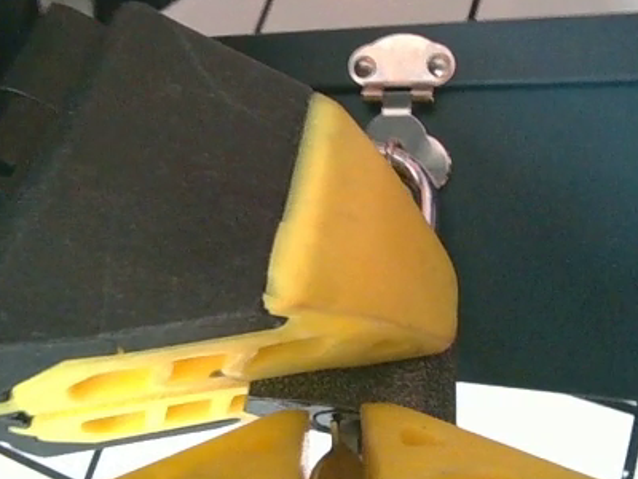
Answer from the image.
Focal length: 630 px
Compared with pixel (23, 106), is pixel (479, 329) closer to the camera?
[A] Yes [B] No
B
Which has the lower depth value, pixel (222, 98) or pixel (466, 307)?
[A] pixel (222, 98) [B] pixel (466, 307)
A
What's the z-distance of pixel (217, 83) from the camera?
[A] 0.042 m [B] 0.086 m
B
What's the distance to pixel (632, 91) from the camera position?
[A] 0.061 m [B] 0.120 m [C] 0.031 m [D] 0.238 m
B
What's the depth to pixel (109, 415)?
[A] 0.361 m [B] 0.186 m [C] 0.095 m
C
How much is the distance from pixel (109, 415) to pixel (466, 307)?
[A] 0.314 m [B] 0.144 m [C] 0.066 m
C
